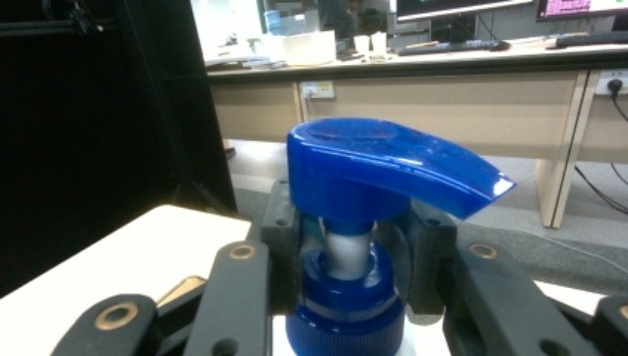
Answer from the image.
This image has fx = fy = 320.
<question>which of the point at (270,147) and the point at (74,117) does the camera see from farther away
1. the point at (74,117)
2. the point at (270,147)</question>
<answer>2</answer>
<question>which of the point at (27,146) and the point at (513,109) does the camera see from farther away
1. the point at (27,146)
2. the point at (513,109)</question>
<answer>2</answer>
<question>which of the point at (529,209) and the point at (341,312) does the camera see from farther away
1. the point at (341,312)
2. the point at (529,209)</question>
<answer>2</answer>
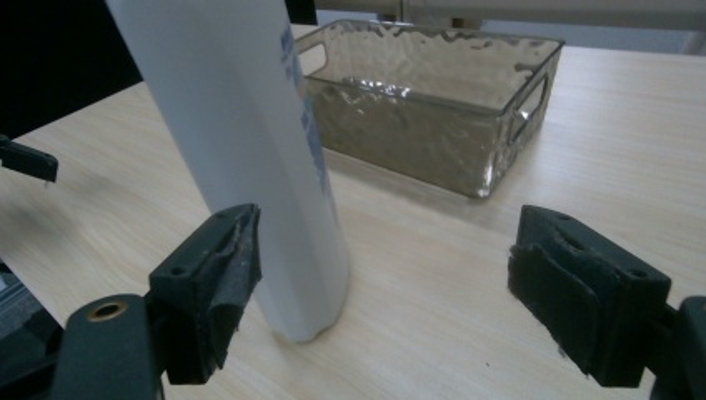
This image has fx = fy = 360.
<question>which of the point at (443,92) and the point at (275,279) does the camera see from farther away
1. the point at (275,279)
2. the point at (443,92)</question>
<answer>2</answer>
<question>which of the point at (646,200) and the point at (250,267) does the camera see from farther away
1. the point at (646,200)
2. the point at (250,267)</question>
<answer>1</answer>
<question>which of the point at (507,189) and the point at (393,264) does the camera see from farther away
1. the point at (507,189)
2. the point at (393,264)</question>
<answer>1</answer>
